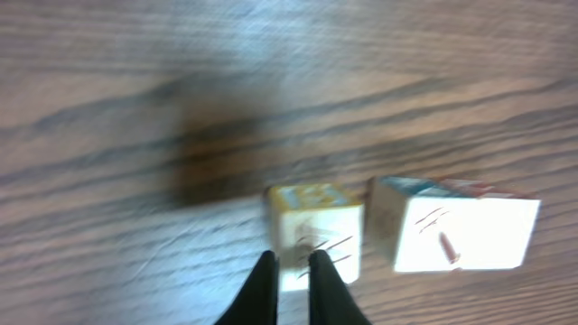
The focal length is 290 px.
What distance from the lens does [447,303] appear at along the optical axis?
0.527ft

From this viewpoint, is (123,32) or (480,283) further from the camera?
(480,283)

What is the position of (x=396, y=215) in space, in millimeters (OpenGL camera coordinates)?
(42, -20, -114)

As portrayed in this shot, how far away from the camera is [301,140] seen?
123 mm

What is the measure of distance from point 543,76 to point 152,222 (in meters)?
0.192

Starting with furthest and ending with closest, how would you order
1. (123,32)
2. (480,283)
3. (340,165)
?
(480,283) > (340,165) > (123,32)

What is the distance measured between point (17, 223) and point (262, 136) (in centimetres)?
9.7

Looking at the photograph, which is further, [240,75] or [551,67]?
[551,67]

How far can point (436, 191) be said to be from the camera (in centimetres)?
11.8

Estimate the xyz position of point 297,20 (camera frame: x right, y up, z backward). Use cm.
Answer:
(0.3, 5.5, -11.2)

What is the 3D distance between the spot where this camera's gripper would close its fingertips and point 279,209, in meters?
0.019

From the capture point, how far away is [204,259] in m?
0.126

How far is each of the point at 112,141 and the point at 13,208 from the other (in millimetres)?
43

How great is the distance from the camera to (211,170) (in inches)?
4.65

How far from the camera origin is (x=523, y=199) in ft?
0.385

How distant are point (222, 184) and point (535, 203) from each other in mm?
127

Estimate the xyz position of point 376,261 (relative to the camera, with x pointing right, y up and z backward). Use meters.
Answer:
(0.043, -0.049, -0.145)

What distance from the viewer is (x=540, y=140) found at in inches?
5.88

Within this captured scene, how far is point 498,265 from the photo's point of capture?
12.2 centimetres

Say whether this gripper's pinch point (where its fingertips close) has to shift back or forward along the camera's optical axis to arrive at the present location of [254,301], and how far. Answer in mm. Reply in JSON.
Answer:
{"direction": "back", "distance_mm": 32}

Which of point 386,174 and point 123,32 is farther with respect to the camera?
point 386,174

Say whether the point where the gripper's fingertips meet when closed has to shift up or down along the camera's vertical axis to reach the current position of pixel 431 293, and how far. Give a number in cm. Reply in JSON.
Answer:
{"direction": "down", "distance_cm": 3.7}

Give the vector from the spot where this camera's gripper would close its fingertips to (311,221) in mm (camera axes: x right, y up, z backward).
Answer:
(8, 14, -6)

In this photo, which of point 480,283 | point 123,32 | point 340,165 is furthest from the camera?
point 480,283

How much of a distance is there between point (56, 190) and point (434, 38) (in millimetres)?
163

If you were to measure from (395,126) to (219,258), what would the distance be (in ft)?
0.317

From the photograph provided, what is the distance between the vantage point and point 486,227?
116 mm
